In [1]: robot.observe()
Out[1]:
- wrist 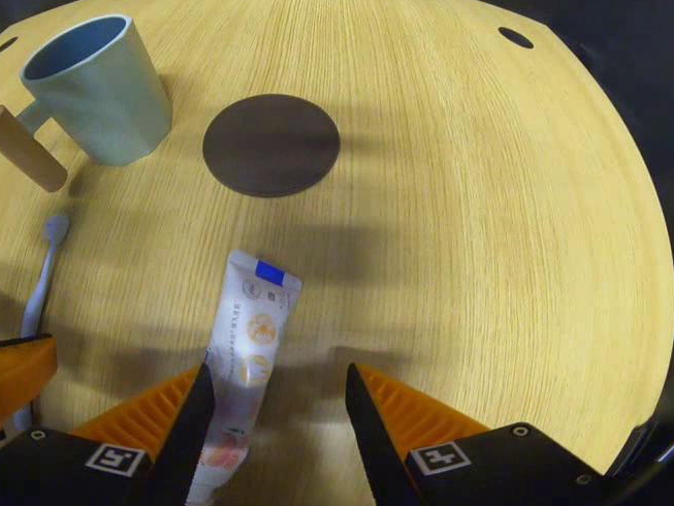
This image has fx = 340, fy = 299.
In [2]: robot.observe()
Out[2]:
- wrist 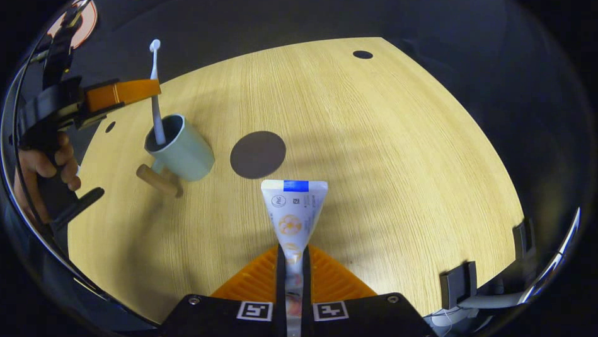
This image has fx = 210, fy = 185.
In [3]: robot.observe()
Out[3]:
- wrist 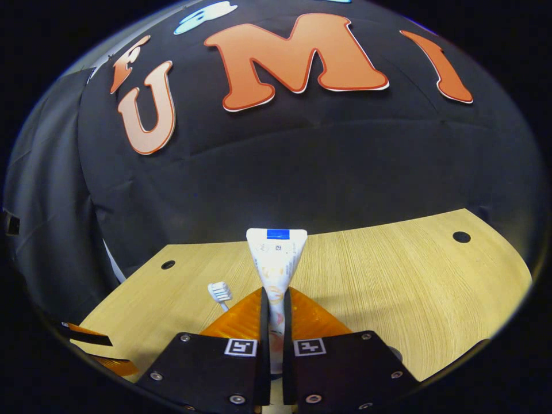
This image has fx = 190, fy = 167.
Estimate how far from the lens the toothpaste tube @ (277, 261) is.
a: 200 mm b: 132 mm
b

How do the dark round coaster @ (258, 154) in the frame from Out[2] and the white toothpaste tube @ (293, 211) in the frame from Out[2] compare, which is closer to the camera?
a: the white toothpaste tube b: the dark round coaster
a

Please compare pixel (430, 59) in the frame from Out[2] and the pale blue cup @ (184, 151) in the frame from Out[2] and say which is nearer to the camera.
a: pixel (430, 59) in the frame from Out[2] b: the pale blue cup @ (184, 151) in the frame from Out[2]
b

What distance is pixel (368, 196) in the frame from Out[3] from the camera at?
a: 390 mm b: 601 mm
a

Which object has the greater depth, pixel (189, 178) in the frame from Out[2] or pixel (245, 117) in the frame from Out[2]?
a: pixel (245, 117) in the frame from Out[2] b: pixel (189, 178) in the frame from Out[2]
a

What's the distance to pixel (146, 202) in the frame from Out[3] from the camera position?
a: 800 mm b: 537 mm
b

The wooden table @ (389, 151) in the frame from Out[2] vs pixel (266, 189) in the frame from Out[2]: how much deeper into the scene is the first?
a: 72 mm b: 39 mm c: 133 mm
c

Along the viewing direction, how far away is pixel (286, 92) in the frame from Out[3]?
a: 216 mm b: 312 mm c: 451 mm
b

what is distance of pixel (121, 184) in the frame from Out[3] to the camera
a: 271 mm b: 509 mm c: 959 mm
b

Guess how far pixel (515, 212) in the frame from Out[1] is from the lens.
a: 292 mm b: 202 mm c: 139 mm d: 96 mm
b

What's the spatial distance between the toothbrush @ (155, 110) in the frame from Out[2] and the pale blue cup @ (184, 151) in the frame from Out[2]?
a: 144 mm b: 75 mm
b

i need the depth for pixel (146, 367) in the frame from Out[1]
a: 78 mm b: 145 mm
b

